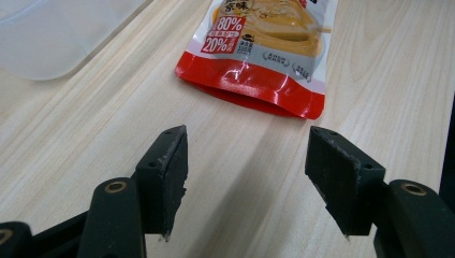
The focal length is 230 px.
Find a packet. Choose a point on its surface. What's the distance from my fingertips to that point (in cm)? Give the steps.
Where the fingertips would meet: pixel (248, 142), depth ~ 11.2 cm
Packet: pixel (253, 60), depth ~ 13.4 cm
Ahead = object depth - fingertip depth = 13.4 - 11.2 = 2.2 cm
Right of the fingertips ~ 0.5 cm
Down from the fingertips ~ -4.6 cm
Straight-line distance = sqrt(ahead**2 + right**2 + down**2) = sqrt(2.2**2 + 0.5**2 + (-4.6)**2) = 5.1 cm
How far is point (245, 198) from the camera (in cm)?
12.4
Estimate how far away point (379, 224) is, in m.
0.068
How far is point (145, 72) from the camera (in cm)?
14.9
